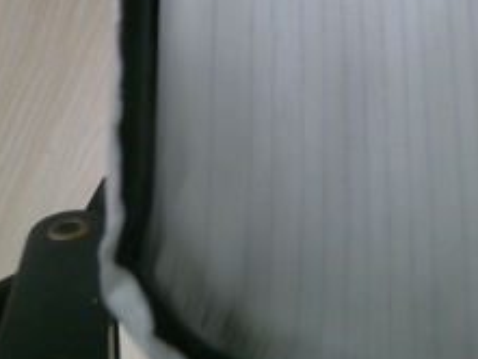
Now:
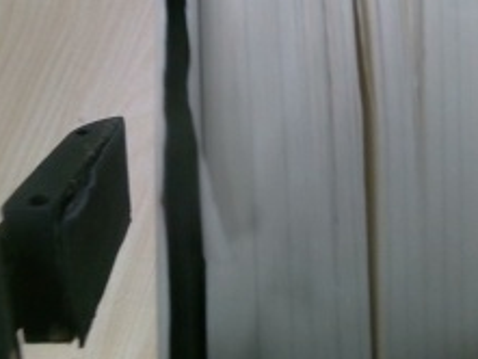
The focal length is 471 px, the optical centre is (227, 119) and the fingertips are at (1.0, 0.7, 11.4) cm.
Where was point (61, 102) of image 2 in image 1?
[30, 135]
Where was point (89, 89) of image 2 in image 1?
[58, 121]
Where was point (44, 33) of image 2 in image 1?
[13, 67]
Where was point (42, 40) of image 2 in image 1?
[10, 73]
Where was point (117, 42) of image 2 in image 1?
[86, 72]
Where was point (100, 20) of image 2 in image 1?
[69, 52]
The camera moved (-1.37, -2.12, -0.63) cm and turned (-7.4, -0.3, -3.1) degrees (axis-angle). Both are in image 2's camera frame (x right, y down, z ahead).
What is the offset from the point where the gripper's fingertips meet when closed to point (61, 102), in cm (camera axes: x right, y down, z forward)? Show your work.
Match in image 1: (30, 135)
Lens distortion: small
With the camera's turn undone = (30, 135) rotated by (7.4, 0.3, 3.1) degrees = (33, 63)
Parallax in y = 63 - 102 = -39 px
Pixels from centre = 63 - 119 = -56 px
Depth = (focal length · move down - pixels from centre · move ahead) / parallax = (471 · (-2.12) - (-56) · (-0.63)) / (-39) = (-998.52 - 35.28) / (-39) = -1033.8 / (-39) = 26.5 cm
Right of the camera = (x - centre x) · depth / focal length = (61 - 227) · 26.5 / 471 = -9.3 cm
Down from the camera = (y - centre y) · depth / focal length = (102 - 119) · 26.5 / 471 = -1.0 cm
From the fingertips = (right, down, depth) - fingertips = (-9.3, -1.0, 26.5) - (1.0, 0.7, 11.4) = (-10.3, -1.7, 15.1) cm
Between the fingers? no
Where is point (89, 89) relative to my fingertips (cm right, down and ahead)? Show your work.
Match in image 1: (58, 121)
Lens distortion: small
With the camera's turn undone = (58, 121) rotated by (7.4, 0.3, 3.1) degrees = (61, 51)
Parallax in y = 51 - 89 = -38 px
Pixels from centre = 51 - 119 = -68 px
Depth = (focal length · move down - pixels from centre · move ahead) / parallax = (471 · (-2.12) - (-68) · (-0.63)) / (-38) = (-998.52 - 42.84) / (-38) = -1041.36 / (-38) = 27.4 cm
Right of the camera = (x - centre x) · depth / focal length = (89 - 227) · 27.4 / 471 = -8.0 cm
Down from the camera = (y - centre y) · depth / focal length = (89 - 119) · 27.4 / 471 = -1.7 cm
From the fingertips = (right, down, depth) - fingertips = (-8.0, -1.7, 27.4) - (1.0, 0.7, 11.4) = (-9.0, -2.4, 16.0) cm
Between the fingers? no
